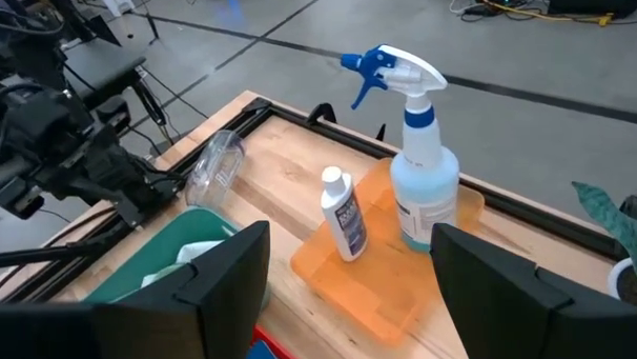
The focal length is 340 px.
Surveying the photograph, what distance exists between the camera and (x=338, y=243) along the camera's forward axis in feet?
1.716

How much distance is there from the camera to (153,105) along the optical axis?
4.978 ft

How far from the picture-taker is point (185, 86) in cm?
321.3

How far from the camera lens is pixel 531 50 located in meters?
2.240

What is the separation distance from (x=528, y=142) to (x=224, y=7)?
421.0cm

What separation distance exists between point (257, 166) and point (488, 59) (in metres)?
2.137

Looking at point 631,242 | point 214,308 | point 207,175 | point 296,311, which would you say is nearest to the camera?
point 214,308

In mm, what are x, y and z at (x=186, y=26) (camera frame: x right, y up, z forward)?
(-1719, 1984, 4415)

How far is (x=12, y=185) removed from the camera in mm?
375

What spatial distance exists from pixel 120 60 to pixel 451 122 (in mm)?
1664

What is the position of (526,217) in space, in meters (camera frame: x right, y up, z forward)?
(0.317, -0.058, 0.518)

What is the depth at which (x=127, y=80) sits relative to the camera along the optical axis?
1.060 metres

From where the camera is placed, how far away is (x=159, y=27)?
469.6cm

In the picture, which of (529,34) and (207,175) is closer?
(207,175)

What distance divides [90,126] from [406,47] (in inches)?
102.67

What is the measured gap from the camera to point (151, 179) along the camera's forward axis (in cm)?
77.3

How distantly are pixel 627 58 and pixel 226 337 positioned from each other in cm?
270.4

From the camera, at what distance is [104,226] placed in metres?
0.748

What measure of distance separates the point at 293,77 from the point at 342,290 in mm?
2505

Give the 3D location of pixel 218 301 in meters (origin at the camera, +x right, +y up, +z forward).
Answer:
(-0.020, -0.024, 0.067)

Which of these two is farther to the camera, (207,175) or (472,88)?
(472,88)

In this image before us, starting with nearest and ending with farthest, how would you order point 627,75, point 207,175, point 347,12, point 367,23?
point 207,175, point 627,75, point 367,23, point 347,12

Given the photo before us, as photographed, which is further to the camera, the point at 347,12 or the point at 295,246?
the point at 347,12
